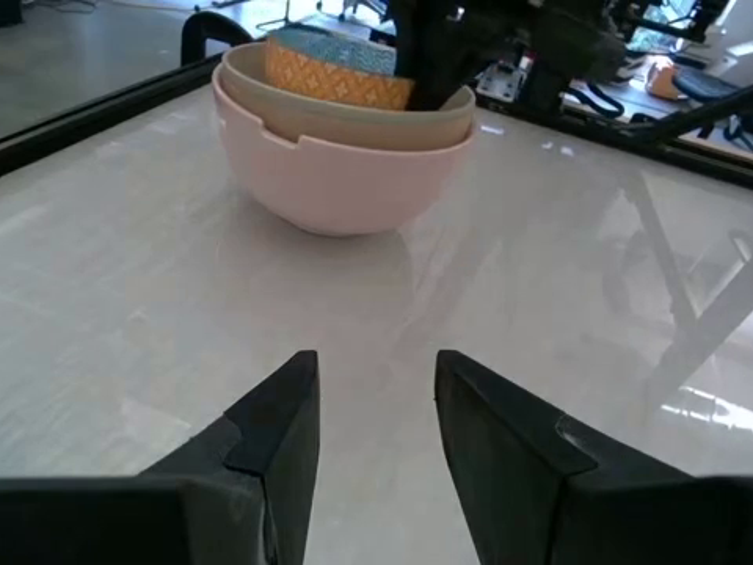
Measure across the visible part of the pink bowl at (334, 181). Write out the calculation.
Actual span ≈ 14.4 cm
Opposite edges: (221, 137), (440, 194)
Apparent span = sqrt((440 - 221)^2 + (194 - 137)^2) = 226 px
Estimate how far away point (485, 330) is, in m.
0.32
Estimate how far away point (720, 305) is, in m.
0.41
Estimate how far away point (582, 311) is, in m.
0.36
